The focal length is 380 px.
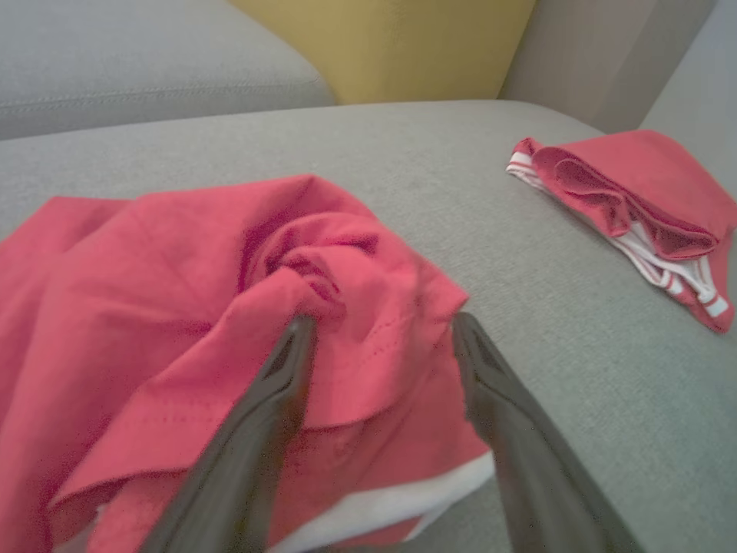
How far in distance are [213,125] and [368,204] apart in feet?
0.537

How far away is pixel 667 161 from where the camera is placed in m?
0.330

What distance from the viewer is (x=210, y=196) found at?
109 millimetres

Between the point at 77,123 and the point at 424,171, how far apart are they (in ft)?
1.265

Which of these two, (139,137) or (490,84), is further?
(490,84)

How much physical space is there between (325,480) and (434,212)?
8.04 inches

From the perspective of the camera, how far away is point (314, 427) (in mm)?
91

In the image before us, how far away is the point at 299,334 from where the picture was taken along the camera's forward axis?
0.303 ft

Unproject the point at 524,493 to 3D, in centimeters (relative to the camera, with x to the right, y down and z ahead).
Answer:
(2.7, 3.7, 6.1)

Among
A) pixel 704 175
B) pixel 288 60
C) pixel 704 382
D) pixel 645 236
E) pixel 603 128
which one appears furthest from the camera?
pixel 603 128

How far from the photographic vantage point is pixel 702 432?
194 millimetres

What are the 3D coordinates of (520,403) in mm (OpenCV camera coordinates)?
(30, 25, 73)

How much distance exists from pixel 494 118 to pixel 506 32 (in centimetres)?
27.7

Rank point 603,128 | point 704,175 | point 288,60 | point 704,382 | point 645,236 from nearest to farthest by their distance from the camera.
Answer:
1. point 704,382
2. point 645,236
3. point 704,175
4. point 288,60
5. point 603,128

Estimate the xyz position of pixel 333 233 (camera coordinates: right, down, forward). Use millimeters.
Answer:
(-10, -12, 109)

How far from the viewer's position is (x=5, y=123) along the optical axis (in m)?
0.377

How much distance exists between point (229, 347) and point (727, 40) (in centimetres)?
94.1

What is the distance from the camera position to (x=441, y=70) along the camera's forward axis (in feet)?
1.956

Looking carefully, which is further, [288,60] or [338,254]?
[288,60]

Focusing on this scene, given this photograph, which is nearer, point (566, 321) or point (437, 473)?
point (437, 473)

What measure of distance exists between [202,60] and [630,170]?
0.510m

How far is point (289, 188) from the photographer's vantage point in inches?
4.46

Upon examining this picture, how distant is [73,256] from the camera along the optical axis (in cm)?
9.6
